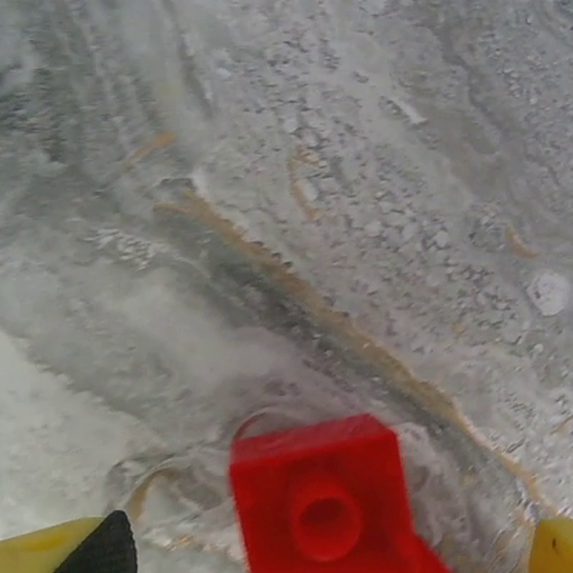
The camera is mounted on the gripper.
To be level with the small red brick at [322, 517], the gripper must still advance 1.5 centimeters.
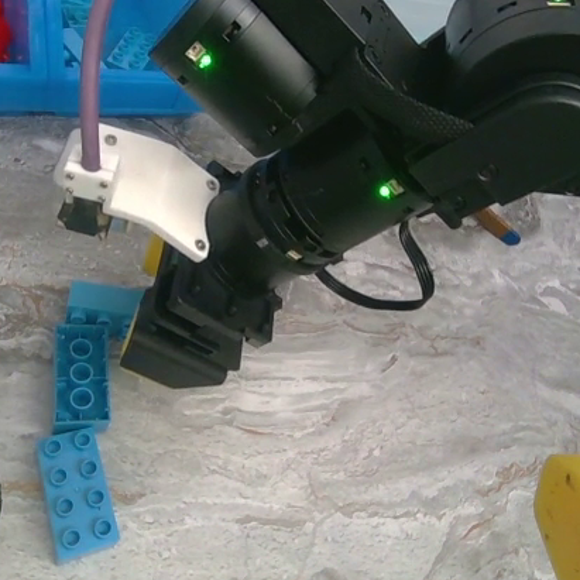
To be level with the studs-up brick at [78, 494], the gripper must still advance 14.5 centimeters.
